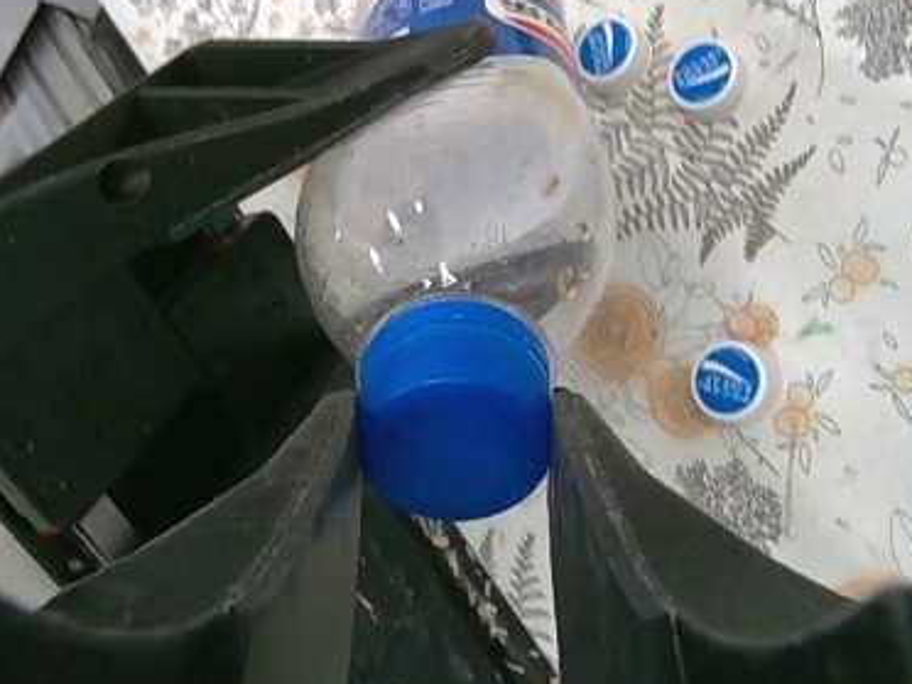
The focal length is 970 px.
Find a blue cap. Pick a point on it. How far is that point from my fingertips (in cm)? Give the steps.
Where the fingertips would meet: pixel (460, 416), depth: about 14.9 cm
Blue cap: pixel (449, 393), depth: about 13.6 cm
Forward = object depth - fingertip depth = 13.6 - 14.9 = -1.3 cm
Right of the fingertips: about -0.1 cm
Down from the fingertips: about -0.5 cm
Total distance = sqrt(forward^2 + right^2 + down^2) = sqrt((-1.3)^2 + (-0.1)^2 + (-0.5)^2) = 1.4 cm
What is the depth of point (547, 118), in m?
0.19
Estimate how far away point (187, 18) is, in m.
0.61
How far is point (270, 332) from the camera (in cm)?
24.0
